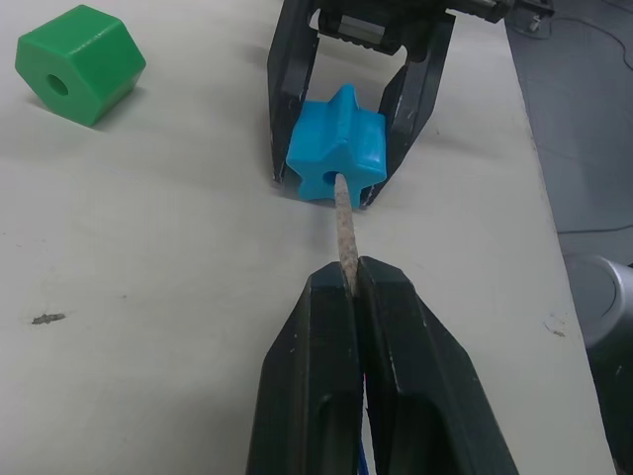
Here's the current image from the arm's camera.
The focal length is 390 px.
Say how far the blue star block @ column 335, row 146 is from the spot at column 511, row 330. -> About 8.7 centimetres.
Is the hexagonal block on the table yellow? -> No, the hexagonal block is green.
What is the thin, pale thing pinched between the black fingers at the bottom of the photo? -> It looks like the stiff end of a string or lace.
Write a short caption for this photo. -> Two black robot grippers work over a pale tabletop, bringing the tip of a thin string toward a bead.
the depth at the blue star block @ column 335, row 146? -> About 12.0 centimetres.
